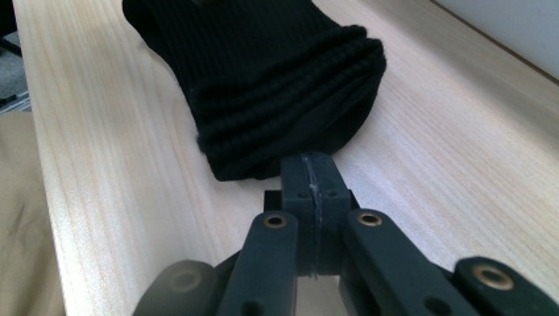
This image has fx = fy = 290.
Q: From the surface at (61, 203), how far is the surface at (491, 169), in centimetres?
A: 17.8 cm
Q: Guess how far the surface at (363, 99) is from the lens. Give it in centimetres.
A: 10.4 cm
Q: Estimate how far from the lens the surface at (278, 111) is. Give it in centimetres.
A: 10.6 cm
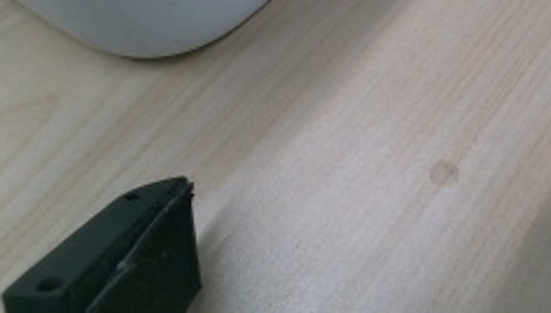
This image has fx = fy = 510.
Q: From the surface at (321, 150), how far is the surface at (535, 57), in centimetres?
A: 6.1 cm
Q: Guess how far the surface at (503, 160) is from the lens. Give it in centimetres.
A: 10.8 cm
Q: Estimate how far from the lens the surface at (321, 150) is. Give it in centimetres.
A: 11.5 cm
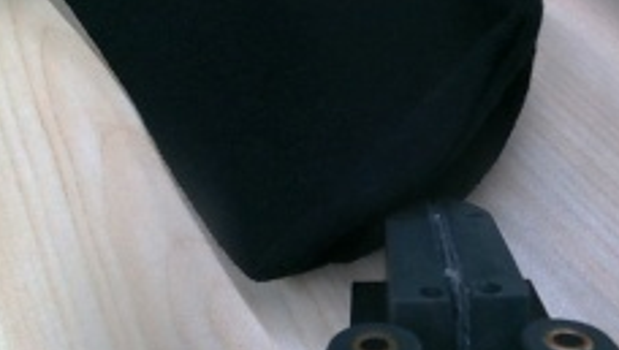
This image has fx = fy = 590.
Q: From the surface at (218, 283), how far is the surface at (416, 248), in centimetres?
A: 5.4 cm
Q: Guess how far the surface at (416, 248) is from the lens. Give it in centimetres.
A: 7.8 cm
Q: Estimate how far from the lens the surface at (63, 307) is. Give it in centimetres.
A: 12.4 cm
